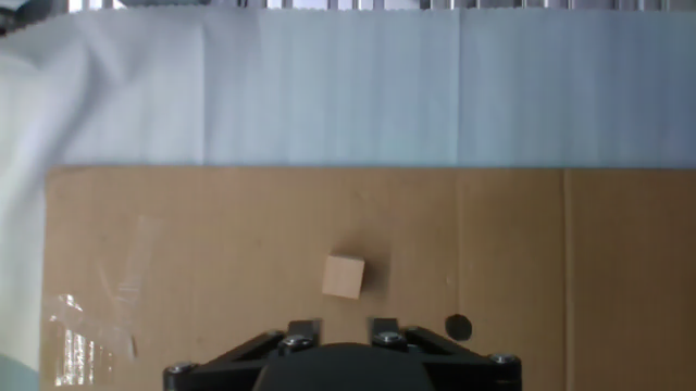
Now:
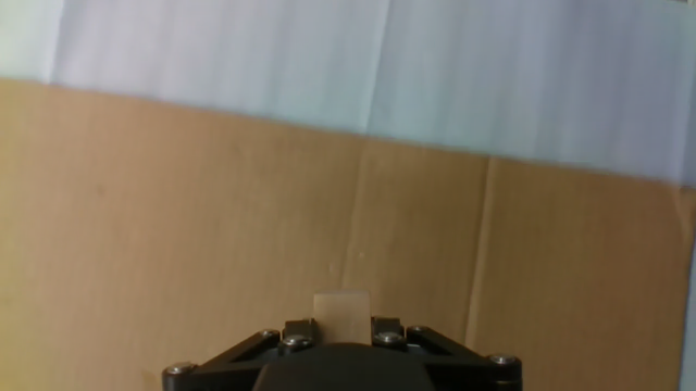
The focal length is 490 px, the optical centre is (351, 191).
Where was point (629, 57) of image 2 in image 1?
[667, 68]
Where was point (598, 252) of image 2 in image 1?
[666, 235]
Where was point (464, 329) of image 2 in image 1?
[564, 314]
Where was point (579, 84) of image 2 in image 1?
[628, 97]
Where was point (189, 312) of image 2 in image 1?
[339, 329]
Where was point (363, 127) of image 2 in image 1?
[454, 161]
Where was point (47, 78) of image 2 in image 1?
[200, 161]
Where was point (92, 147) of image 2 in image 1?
[243, 209]
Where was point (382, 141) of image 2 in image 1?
[471, 170]
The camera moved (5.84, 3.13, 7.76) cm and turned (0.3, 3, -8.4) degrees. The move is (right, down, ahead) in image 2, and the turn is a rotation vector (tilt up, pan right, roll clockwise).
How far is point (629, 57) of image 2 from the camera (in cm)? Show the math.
Match in image 1: (667, 68)
Lens distortion: small
Corrected for the turn = (667, 68) rotated by (-0.3, -3, 8.4) degrees = (645, 119)
Shift in y = 119 − 57 = 62 px
Pixels from centre = 119 − 191 = -72 px
Depth = (focal length × move down − pixels from centre × move ahead) / shift = (490 × 3.13 − (-72) × 7.76) / 62 = (1533.7 − (-558.72)) / 62 = 2092.42 / 62 = 33.7 cm
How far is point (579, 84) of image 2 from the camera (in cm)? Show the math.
Match in image 1: (628, 97)
Lens distortion: small
Corrected for the turn = (628, 97) rotated by (-0.3, -3, 8.4) degrees = (605, 141)
Shift in y = 141 − 84 = 57 px
Pixels from centre = 141 − 191 = -50 px
Depth = (focal length × move down − pixels from centre × move ahead) / shift = (490 × 3.13 − (-50) × 7.76) / 57 = (1533.7 − (-388)) / 57 = 1921.7 / 57 = 33.7 cm
